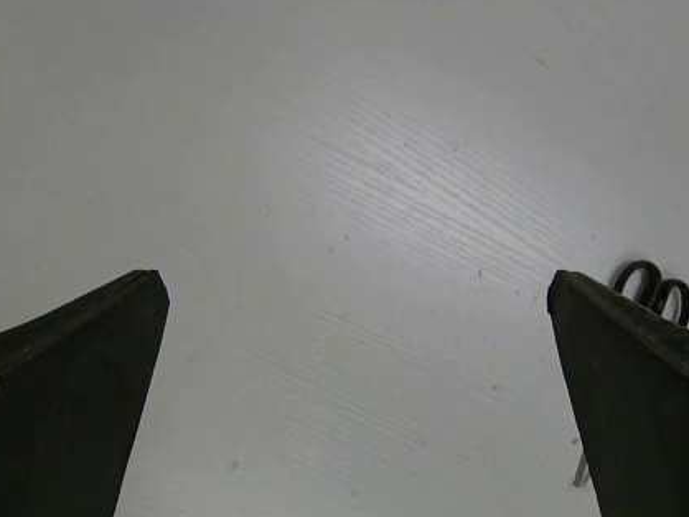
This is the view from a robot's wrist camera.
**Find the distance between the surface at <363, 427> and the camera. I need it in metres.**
0.382 m.

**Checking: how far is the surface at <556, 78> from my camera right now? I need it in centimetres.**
41.8 cm.

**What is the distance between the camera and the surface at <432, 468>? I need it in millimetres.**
395 mm.

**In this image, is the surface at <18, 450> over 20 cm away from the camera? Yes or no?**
No.

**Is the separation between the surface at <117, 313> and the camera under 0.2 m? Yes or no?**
Yes.

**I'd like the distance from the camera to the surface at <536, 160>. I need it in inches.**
16.3 in.

